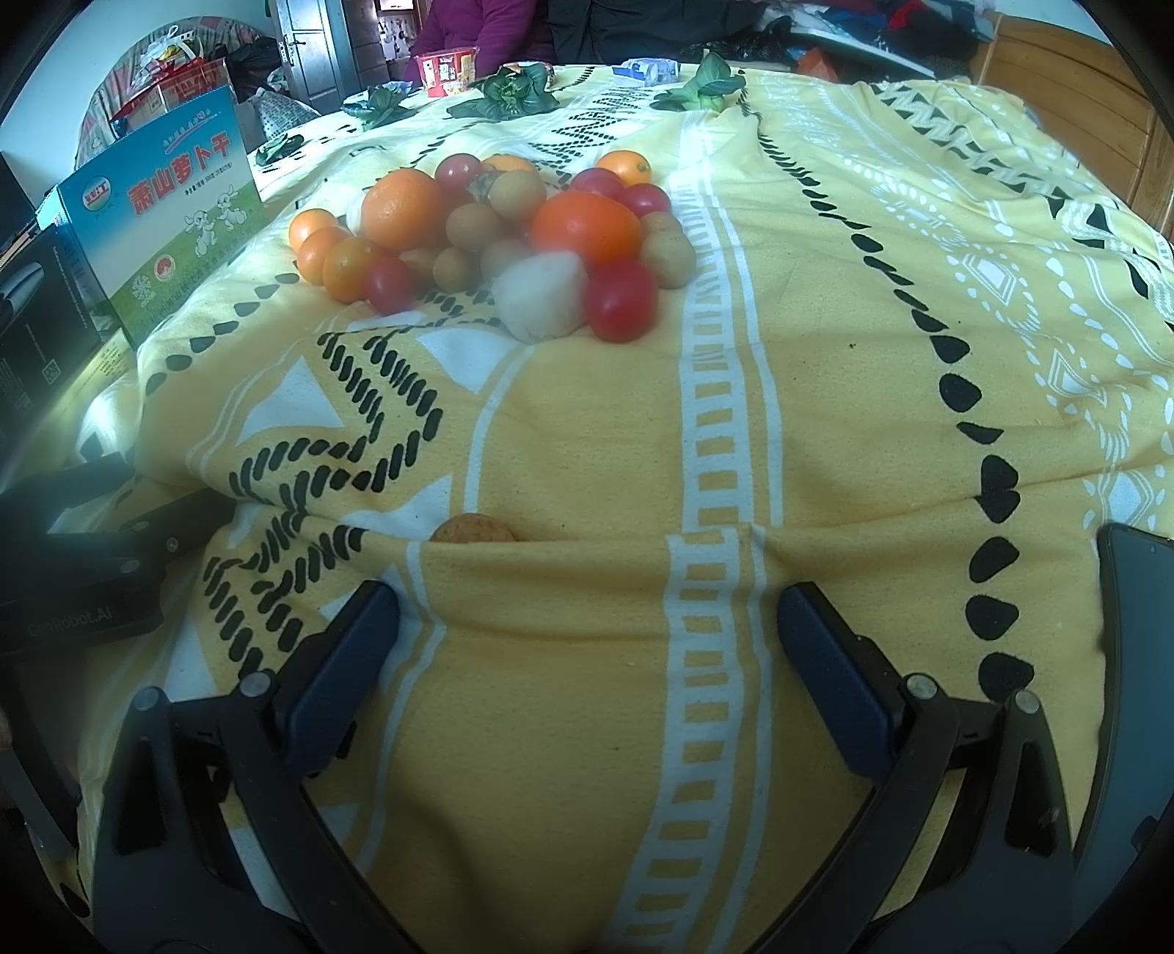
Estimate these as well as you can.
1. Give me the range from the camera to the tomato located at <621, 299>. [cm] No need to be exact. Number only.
14
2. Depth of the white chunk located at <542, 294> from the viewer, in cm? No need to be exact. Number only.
15
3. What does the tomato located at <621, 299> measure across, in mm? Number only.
26
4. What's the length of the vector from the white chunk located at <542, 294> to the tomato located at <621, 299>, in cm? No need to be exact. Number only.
3
